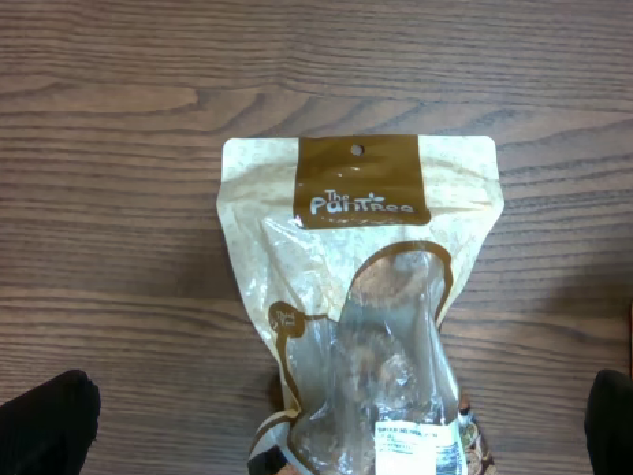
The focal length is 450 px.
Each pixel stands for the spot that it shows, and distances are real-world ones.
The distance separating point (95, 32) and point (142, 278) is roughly 14.8 centimetres.
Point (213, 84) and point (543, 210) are 20.6 centimetres apart.
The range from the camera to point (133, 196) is 26.3 centimetres.
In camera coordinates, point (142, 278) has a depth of 26.3 centimetres.
